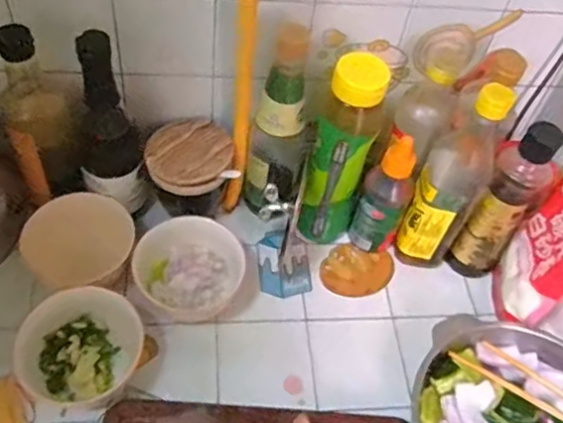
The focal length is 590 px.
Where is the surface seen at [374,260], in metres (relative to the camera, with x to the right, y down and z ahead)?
(0.113, 0.059, 0.723)

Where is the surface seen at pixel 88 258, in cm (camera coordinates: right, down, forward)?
(-22.4, 5.5, 68.7)

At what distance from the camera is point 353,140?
23.55 inches

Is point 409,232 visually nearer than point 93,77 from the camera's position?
No

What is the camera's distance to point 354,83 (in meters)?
0.56

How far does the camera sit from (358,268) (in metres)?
0.71

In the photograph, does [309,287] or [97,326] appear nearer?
[97,326]

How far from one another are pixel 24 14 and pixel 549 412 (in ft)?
2.16

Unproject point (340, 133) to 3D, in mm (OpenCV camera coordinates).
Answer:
(59, -79, 602)

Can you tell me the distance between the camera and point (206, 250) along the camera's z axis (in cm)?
66.4

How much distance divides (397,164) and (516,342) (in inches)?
9.42

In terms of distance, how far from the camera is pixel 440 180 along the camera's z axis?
0.67m

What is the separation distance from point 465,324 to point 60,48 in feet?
1.68

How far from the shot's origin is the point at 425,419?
1.956 feet

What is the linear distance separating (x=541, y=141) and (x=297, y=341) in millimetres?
318

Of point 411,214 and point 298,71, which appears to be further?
point 411,214

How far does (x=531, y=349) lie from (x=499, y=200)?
17.4cm

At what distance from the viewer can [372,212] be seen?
67.1 cm

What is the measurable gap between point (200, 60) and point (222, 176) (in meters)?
0.13

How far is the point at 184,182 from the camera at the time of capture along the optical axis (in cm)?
63.0

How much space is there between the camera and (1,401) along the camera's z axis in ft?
1.88
